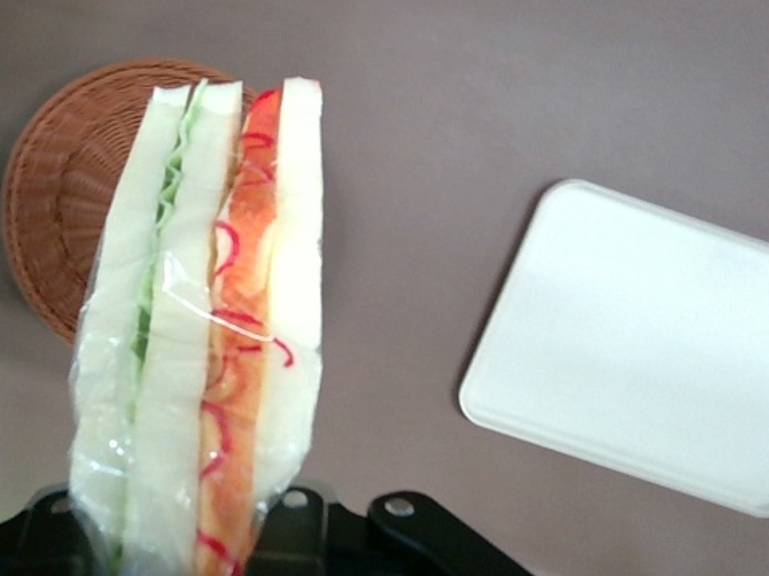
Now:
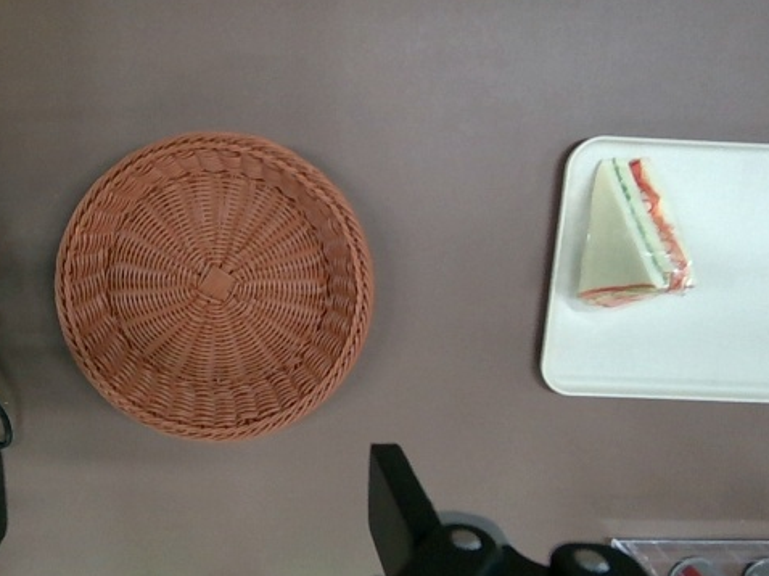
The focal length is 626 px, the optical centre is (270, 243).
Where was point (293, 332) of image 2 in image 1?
hidden
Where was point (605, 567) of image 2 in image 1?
on the gripper
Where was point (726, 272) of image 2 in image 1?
[664, 349]
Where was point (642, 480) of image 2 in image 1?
[526, 525]
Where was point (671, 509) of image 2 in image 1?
[545, 559]
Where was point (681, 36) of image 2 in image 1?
[690, 105]
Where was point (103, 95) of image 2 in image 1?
[106, 0]
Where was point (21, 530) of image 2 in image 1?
out of view
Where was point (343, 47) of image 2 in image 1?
[356, 20]
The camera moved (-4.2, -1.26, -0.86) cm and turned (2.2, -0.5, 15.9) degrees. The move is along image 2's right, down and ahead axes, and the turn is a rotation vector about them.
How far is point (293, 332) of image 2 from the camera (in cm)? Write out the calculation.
Match in image 1: hidden, so can't triangulate
Depth ≈ 62.5 cm
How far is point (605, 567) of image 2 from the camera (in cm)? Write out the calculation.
Match in image 1: it moves with the camera, so can't triangulate
Depth ≈ 9.3 cm
